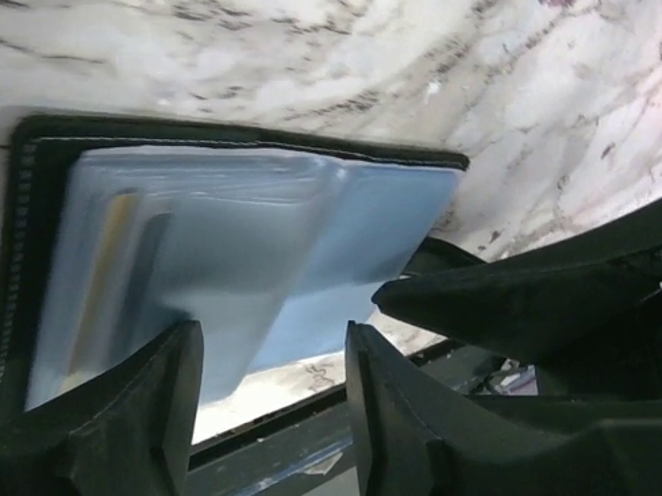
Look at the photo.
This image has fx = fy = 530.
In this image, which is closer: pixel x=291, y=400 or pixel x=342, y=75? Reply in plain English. The nearer to the camera, of pixel x=291, y=400 and pixel x=342, y=75, is pixel x=342, y=75.
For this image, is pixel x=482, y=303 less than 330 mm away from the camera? yes
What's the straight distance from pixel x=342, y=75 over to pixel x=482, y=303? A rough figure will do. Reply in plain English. From pixel x=342, y=75 to pixel x=482, y=303 it is 99 mm.
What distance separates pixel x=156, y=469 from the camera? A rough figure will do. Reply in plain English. From the viewpoint of this photo, pixel x=156, y=469 is 98 mm away.
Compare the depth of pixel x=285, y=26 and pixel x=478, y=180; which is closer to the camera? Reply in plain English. Checking pixel x=285, y=26 against pixel x=478, y=180, the one with less depth is pixel x=285, y=26.
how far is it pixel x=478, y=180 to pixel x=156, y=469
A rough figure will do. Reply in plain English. As the crow flies, pixel x=478, y=180 to pixel x=156, y=469 is 176 mm.
